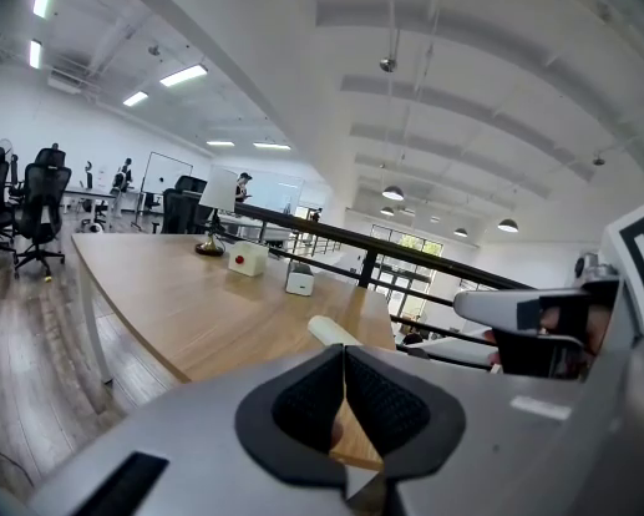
What's the distance from my viewpoint to the surface at [432, 95]? [meters] Leave out the unit. -> 2.15
3 metres: is the surface at [449, 254] farther than that from the camera? (yes/no) -> Yes
Is the separation between the surface at [252, 183] and the camera under 2 metres? (yes/no) -> No
Range to the surface at [243, 193]? [meters] Leave out the unit. -> 3.23
